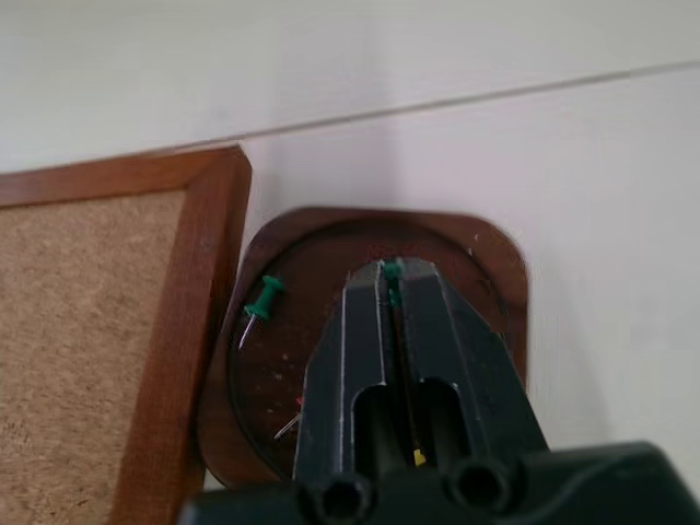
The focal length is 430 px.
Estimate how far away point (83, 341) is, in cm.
12.9
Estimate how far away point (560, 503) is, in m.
0.042
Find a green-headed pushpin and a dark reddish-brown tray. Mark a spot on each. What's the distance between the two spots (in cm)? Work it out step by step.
Green-headed pushpin: at (258, 308), depth: about 12.5 cm
Dark reddish-brown tray: at (312, 246), depth: about 13.3 cm
Gap in the image plane: about 2.4 cm
Depth gap = 13.3 - 12.5 = 0.8 cm
Total distance = sqrt(gap in the image plane^2 + depth gap^2) = sqrt(2.4^2 + 0.8^2) = 2.5 cm
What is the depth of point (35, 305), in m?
0.138
